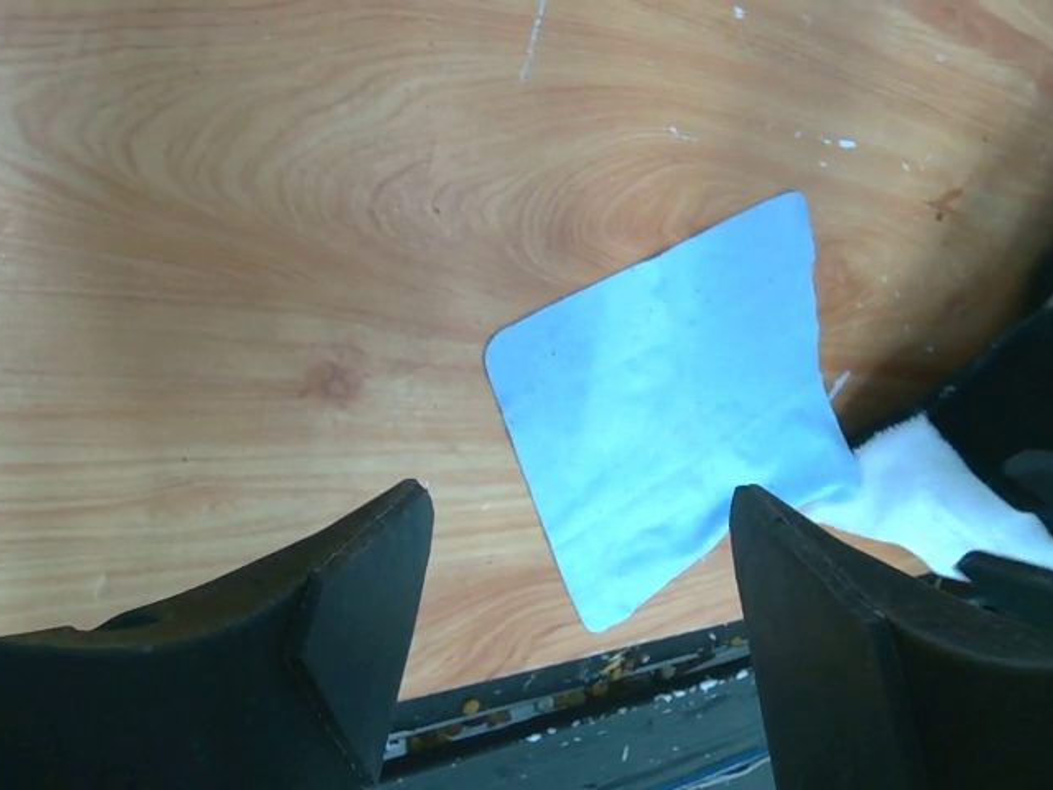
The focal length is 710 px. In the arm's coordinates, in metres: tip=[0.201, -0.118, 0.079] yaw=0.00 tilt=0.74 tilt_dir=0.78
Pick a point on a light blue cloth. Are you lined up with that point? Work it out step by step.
Light blue cloth: pixel (655, 377)
Spot straight below the gripper: (446, 384)
Offset right in the image ≈ 0.077 m
Offset up in the image ≈ -0.011 m
Image right, in the arm's axes = (cos(yaw), sin(yaw)) = (cos(0.00), sin(0.00)) = (1.000, 0.000)
Image up, in the arm's axes = (-sin(yaw), cos(yaw)) = (0.000, 1.000)
Move = offset right * image right + offset up * image up = 0.077 * (1.000, 0.000) + (-0.011) * (0.000, 1.000) = (0.077, -0.011) m
Goal = tip + move = (0.201, -0.118) + (0.077, -0.011) = (0.278, -0.129) m
Distance to move = sqrt(0.077^2 + (-0.011)^2) = 0.078 m
Lined up (within 0.02 m)? 0.078 >= 0.02, so no
